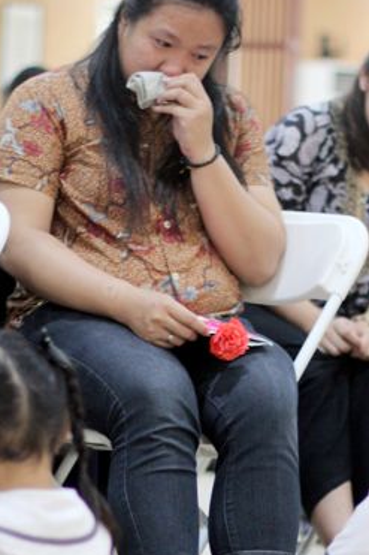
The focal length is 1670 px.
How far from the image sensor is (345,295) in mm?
2877

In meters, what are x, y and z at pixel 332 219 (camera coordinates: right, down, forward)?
(0.24, -0.09, 2.69)

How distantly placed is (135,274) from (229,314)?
0.55ft

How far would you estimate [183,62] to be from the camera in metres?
2.49

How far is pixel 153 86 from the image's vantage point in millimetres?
2449

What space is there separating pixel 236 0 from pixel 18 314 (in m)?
0.57

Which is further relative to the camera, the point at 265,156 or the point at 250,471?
the point at 265,156

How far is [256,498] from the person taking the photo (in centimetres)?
226

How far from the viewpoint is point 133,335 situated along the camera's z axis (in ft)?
7.75

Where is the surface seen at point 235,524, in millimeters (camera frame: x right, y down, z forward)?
(69, 335, 2252)

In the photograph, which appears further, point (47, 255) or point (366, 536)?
point (47, 255)

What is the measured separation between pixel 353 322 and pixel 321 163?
316mm

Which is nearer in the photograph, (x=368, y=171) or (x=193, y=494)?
(x=193, y=494)

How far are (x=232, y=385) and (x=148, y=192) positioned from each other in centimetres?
35

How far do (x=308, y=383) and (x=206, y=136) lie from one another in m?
0.61

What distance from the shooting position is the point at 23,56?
10.7 meters

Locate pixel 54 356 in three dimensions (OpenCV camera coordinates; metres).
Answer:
(-0.14, 0.09, 1.82)

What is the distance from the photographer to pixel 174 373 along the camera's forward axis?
2295 millimetres

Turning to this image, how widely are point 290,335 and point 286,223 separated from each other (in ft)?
0.77

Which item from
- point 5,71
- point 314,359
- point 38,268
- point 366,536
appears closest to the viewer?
point 366,536

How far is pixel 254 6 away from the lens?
10.2 m

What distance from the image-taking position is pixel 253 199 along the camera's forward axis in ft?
8.39

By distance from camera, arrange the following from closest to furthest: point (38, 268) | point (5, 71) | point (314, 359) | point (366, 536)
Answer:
point (366, 536) → point (38, 268) → point (314, 359) → point (5, 71)
